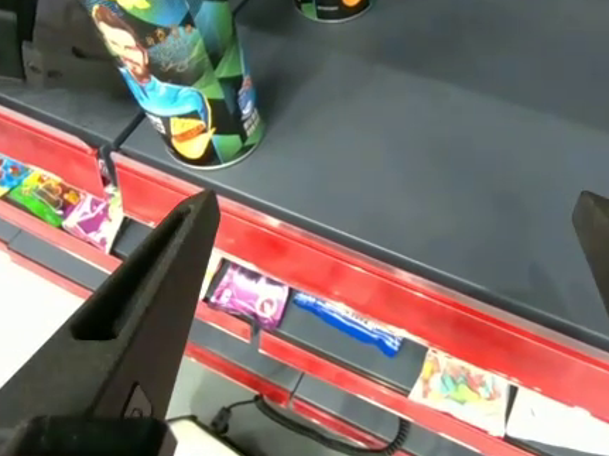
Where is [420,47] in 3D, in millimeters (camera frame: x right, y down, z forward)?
(88, -136, 342)

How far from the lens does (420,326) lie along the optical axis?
266 millimetres

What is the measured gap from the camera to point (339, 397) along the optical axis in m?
1.010

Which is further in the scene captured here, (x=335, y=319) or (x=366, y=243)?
(x=335, y=319)

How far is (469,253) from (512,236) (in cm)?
2.8

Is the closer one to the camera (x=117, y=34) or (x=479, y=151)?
(x=117, y=34)

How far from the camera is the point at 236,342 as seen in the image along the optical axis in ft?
3.591

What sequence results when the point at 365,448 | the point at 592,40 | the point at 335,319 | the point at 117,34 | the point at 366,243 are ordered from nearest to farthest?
the point at 117,34 → the point at 366,243 → the point at 592,40 → the point at 335,319 → the point at 365,448

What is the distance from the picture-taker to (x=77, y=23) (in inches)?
15.16

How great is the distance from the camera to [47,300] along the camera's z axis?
1326 mm

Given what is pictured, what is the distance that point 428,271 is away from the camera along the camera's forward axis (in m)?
0.254

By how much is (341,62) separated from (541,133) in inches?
5.93

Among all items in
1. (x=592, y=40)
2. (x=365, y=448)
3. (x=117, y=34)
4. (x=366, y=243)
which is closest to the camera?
(x=117, y=34)

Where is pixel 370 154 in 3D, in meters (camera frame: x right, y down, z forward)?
(0.044, -0.047, 0.298)

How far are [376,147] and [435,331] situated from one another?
0.121 meters

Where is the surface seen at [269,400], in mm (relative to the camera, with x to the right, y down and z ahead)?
(-76, 395, 1085)

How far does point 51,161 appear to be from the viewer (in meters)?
0.367

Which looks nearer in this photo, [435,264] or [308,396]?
[435,264]

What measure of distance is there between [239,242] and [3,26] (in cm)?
19.1

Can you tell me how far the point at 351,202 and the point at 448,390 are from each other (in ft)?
1.386

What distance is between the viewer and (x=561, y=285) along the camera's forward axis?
0.238 meters

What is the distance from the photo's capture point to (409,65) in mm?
333

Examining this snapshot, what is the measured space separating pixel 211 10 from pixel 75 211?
2.245ft
